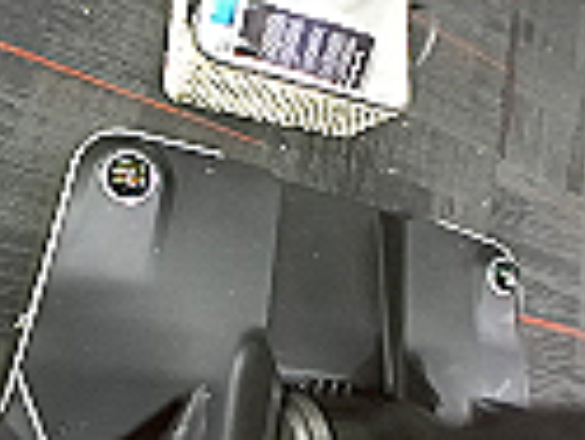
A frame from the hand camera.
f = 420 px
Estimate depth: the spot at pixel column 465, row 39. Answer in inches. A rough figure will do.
44 inches
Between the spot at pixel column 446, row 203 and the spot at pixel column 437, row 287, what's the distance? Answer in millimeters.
480 millimeters
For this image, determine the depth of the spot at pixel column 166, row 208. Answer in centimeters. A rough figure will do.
43 centimeters
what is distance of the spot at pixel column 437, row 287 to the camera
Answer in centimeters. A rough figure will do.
59 centimeters
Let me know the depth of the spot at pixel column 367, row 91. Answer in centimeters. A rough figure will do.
82 centimeters
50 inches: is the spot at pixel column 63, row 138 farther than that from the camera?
No
